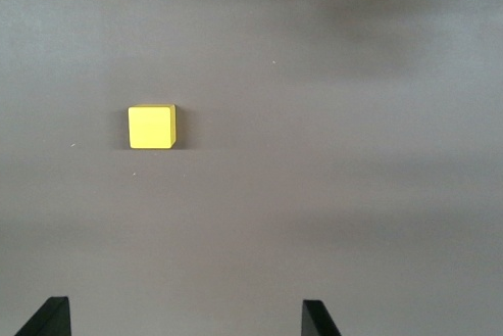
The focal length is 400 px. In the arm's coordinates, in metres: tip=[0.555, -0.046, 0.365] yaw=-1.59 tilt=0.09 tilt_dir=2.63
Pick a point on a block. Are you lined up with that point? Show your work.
Block: at (153, 127)
Spot straight below the gripper: (216, 157)
Offset right in the picture ≈ -0.073 m
Offset up in the picture ≈ 0.046 m
Picture right, in the arm's axes = (cos(yaw), sin(yaw)) = (cos(-1.59), sin(-1.59)) = (-0.019, -1.000)
Picture up, in the arm's axes = (-sin(yaw), cos(yaw)) = (1.000, -0.019)
Move = offset right × picture right + offset up × picture up = -0.073 × (-0.019, -1.000) + 0.046 × (1.000, -0.019) = (0.047, 0.072) m
Target = tip + move = (0.555, -0.046) + (0.047, 0.072) = (0.602, 0.026) m
Length of the move = √(0.047² + 0.072²) = 0.086 m
Lined up (within 0.02 m)? 0.086 ≥ 0.02, so no
